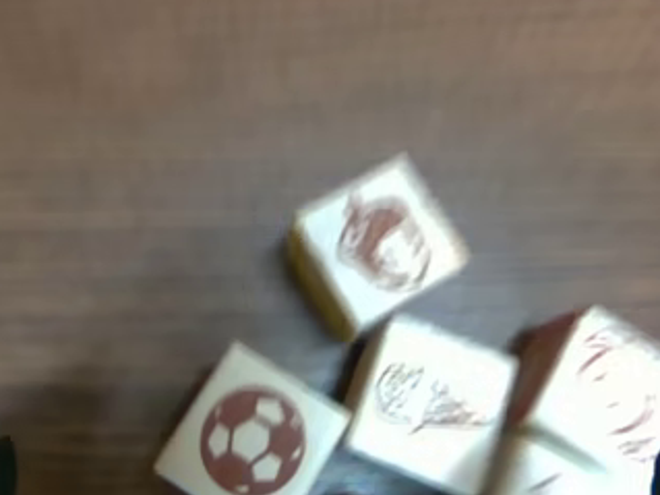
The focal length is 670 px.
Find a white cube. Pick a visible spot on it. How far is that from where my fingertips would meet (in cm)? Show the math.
Where the fingertips would meet: pixel (303, 456), depth ≈ 9.5 cm
White cube: pixel (429, 390), depth ≈ 14.3 cm
Ahead = object depth - fingertip depth = 14.3 - 9.5 = 4.8 cm
Right of the fingertips ≈ 2.6 cm
Down from the fingertips ≈ 0.3 cm
Straight-line distance = sqrt(ahead^2 + right^2 + down^2) = sqrt(4.8^2 + 2.6^2 + 0.3^2) = 5.5 cm
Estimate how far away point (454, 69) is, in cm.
20.4
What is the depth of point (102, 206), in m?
0.18
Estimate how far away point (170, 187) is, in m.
0.18
